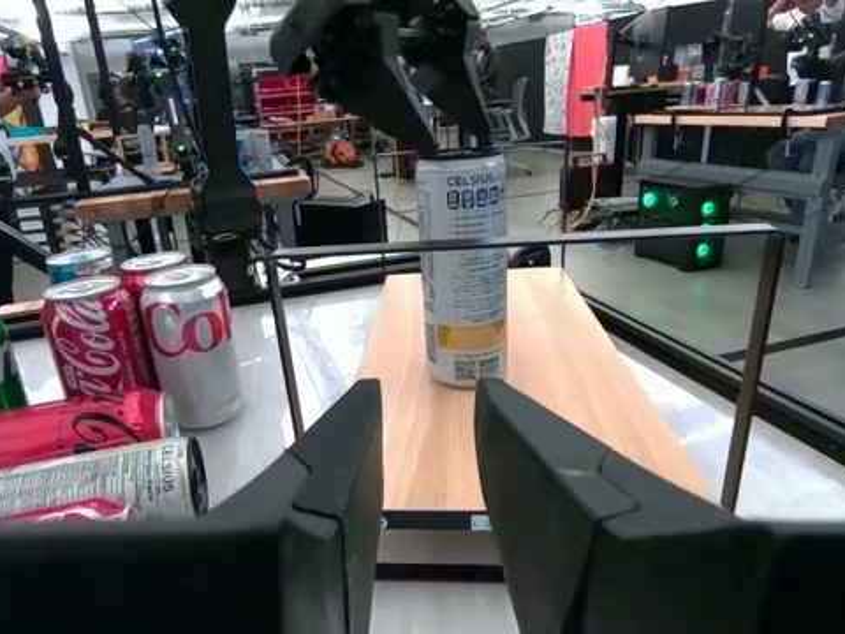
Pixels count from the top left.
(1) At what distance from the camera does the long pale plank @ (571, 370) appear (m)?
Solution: About 0.390 meters.
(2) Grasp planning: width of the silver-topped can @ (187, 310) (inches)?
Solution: roughly 2.5 inches
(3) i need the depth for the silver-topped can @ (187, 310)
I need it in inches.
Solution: Close to 16.9 inches.
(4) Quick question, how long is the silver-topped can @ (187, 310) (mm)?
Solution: It's 129 millimeters long.
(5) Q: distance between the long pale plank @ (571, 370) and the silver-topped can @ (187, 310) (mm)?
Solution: Looks like 280 millimeters.
